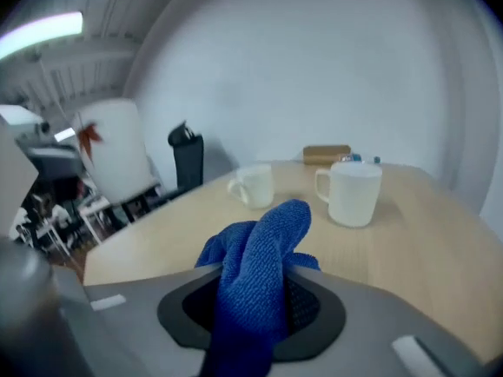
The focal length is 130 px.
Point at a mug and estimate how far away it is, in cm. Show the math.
Position in the image: (252, 186)
Opposite edges: (228, 186), (273, 186)
Size in the image = 273 - 228 = 45 px
True size: about 10.6 cm
Depth = focal length * true size / size in the image = 130 * 10.6 / 45 = 30.6 cm
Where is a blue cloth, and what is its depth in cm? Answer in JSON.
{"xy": [254, 251], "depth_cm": 7.9}
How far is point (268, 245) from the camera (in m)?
0.080
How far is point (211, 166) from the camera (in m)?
1.187
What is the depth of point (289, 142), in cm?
73.6
